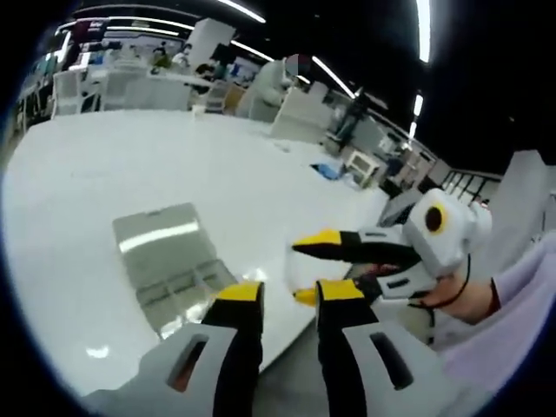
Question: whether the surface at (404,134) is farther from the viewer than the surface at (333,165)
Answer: Yep

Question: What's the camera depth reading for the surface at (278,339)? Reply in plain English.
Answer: The camera sees the surface at (278,339) at a depth of 25.8 cm.

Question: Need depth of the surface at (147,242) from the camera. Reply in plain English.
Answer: The distance between the camera and the surface at (147,242) comes out to 23.1 cm.

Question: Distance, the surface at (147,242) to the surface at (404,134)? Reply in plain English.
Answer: From the surface at (147,242) to the surface at (404,134) it is 643.5 cm.

